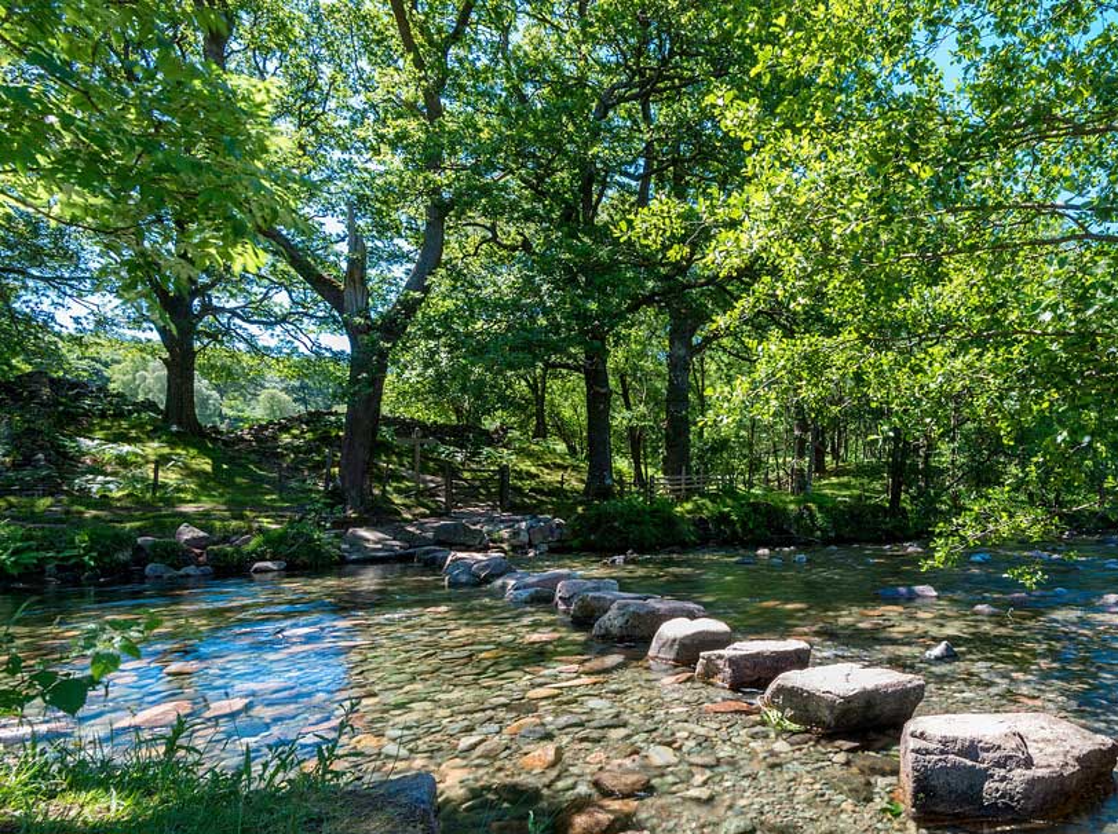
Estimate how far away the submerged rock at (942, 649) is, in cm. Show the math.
Endpoints: (924, 659), (954, 647)
Actual span ≈ 30.7 cm
Span in the image = √((954 − 924)² + (659 − 647)²) = 32 px
Focal length ≈ 660 px
Distance = focal length × actual span / span in the image = 660 × 30.7 / 32 = 633.2 cm
